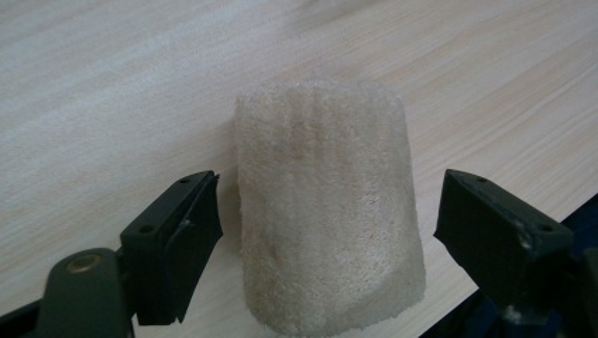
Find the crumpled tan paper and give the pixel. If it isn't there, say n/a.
n/a
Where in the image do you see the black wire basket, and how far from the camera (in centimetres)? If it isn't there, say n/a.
n/a
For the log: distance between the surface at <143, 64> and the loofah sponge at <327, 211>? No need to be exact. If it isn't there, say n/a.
9 centimetres
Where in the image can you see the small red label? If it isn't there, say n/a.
n/a
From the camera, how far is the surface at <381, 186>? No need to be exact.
10 centimetres
